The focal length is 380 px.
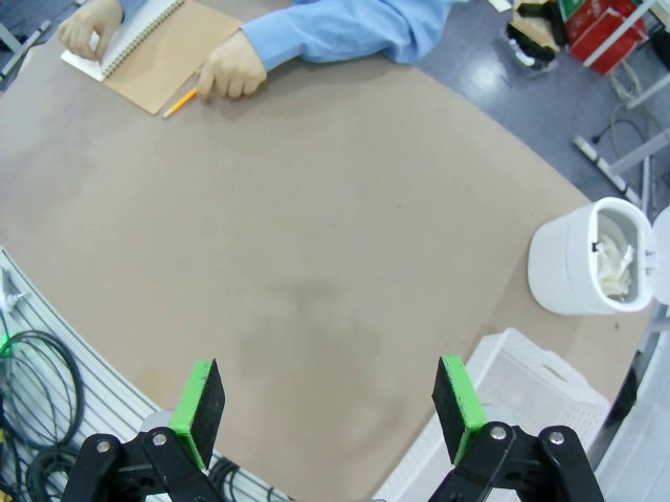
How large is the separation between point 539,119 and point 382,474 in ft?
5.55

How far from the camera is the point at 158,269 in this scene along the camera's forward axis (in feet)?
1.48

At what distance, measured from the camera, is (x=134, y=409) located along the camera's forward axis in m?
0.55

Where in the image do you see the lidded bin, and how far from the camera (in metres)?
[576,274], 0.371 metres

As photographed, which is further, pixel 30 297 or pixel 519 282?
pixel 30 297

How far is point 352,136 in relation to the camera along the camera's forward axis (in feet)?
1.62

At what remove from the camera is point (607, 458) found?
3.951 ft

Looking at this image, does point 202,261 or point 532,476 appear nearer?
point 532,476

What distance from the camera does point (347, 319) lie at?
45.7 centimetres

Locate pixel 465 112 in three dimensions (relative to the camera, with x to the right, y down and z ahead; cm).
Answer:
(19.1, -21.9, 51.2)

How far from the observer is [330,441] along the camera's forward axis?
43.4 cm

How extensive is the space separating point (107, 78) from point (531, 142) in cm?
162.1

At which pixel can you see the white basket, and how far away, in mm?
(503, 392), 454 mm

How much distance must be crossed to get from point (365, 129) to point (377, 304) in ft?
0.77

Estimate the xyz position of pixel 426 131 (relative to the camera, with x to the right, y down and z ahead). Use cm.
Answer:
(12.7, -18.0, 50.2)

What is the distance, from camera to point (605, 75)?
1.62 metres

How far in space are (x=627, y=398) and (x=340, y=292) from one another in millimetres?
1597

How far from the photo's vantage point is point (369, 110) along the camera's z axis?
500 millimetres

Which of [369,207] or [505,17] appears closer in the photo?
[369,207]
